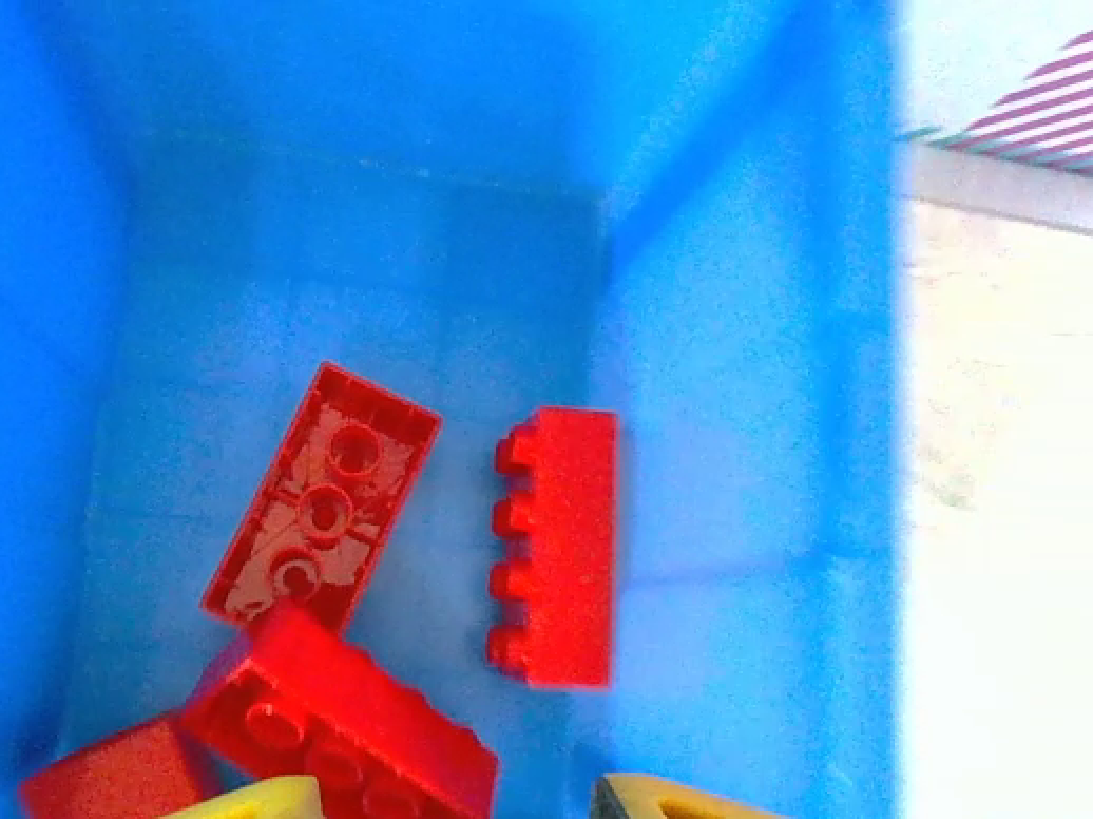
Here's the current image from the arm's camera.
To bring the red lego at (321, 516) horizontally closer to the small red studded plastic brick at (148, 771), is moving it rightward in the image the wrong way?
yes
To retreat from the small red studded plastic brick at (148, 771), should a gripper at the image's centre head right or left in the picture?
right
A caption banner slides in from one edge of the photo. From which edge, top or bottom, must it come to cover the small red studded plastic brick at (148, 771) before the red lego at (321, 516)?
bottom
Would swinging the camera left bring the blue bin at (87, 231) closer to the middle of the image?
yes
